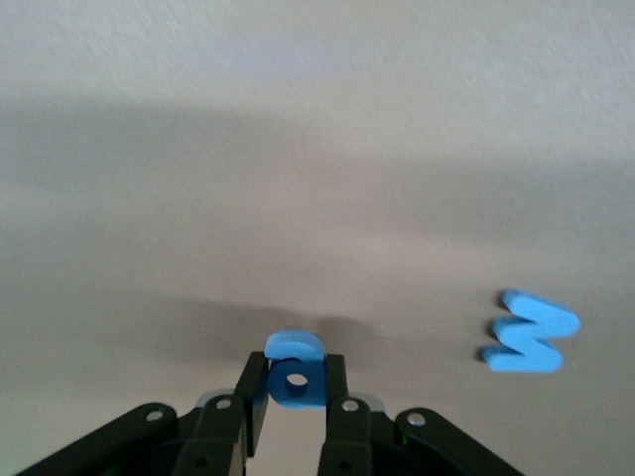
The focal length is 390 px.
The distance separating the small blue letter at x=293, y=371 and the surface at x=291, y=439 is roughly 7.9 cm.
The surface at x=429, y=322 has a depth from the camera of 17.5 cm.
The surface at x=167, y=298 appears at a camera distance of 17.9 cm.
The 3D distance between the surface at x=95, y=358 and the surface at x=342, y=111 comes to 17.1 cm.
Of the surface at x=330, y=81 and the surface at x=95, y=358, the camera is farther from the surface at x=95, y=358.
